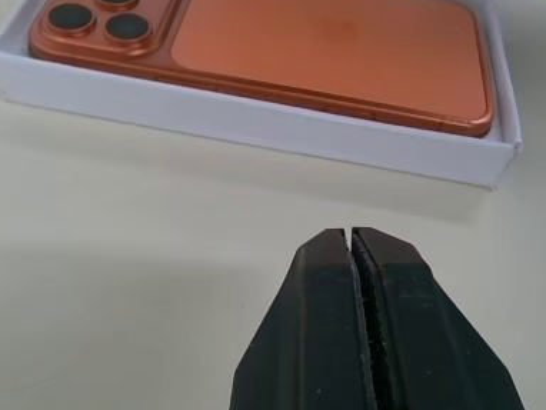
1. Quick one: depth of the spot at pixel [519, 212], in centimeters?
The spot at pixel [519, 212] sits 19.4 centimeters from the camera.
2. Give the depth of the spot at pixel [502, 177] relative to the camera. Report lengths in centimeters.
The spot at pixel [502, 177] is at a depth of 20.3 centimeters.
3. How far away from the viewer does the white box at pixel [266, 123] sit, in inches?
The camera is separated from the white box at pixel [266, 123] by 7.3 inches.
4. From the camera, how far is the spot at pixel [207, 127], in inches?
The z-distance from the camera to the spot at pixel [207, 127] is 7.6 inches.
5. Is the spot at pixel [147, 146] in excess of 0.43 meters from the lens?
Nope.
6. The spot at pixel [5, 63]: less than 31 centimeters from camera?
Yep.
